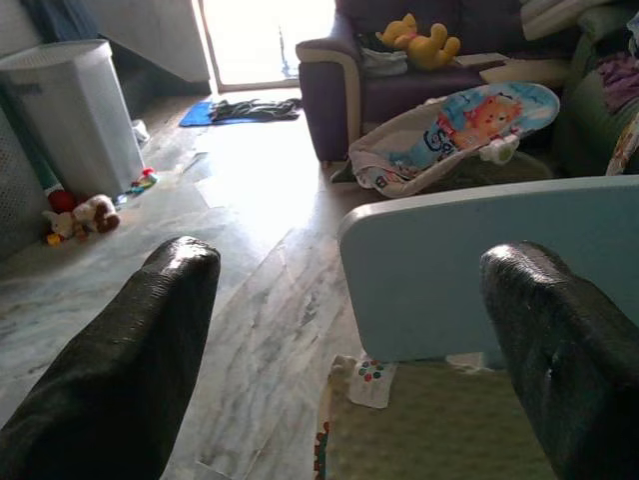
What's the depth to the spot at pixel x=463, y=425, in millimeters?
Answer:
The camera is 431 millimeters from the spot at pixel x=463, y=425.
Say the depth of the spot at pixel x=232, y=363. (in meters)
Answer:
1.032 meters, roughly.
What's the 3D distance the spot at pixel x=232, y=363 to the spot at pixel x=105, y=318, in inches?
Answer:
Close to 40.5 inches.
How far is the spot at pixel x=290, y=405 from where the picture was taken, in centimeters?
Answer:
It's roughly 92.9 centimeters from the lens.
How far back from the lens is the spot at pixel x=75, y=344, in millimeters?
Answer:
Roughly 65 millimeters.
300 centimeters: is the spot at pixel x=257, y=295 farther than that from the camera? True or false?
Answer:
false
